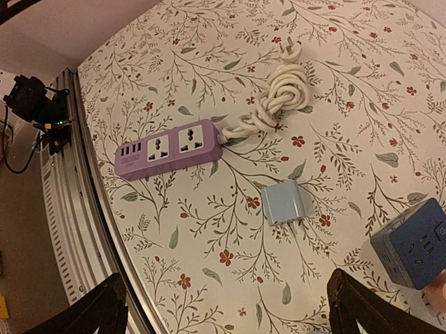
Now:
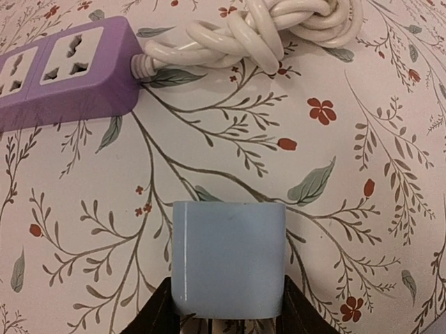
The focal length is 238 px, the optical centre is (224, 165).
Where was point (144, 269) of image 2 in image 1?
[238, 216]
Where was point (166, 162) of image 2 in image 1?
[240, 175]
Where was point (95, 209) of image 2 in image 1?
[214, 198]
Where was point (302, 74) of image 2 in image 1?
[288, 126]
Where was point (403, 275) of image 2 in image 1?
[350, 204]
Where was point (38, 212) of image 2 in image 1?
[184, 207]
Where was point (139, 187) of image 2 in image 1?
[231, 186]
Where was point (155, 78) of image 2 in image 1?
[227, 142]
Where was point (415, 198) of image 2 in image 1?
[350, 168]
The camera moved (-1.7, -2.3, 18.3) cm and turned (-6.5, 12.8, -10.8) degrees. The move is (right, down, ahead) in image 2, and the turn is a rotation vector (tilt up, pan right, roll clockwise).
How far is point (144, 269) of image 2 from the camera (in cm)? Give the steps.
Same point in image 1: (238, 216)
Lens distortion: too large to triangulate
Depth ≈ 9.9 cm
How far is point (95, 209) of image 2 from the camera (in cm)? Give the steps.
Same point in image 1: (214, 198)
Lens distortion: too large to triangulate
Depth ≈ 10.7 cm
